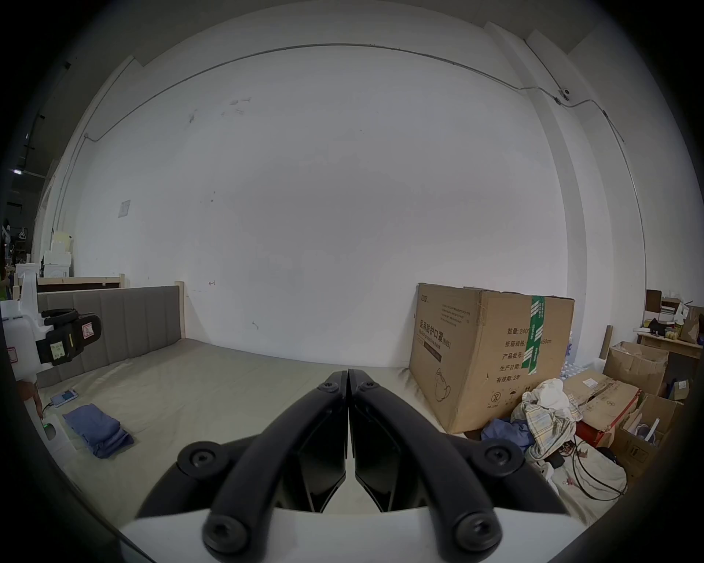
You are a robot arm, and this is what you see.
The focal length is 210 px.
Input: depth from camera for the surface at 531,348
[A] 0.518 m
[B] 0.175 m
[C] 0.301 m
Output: [A] 0.518 m
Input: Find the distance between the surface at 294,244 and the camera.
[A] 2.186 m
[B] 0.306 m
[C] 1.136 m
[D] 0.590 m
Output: [C] 1.136 m
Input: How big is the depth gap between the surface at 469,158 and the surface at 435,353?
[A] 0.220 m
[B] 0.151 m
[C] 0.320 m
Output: [C] 0.320 m
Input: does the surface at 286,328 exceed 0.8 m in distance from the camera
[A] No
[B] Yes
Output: [B] Yes
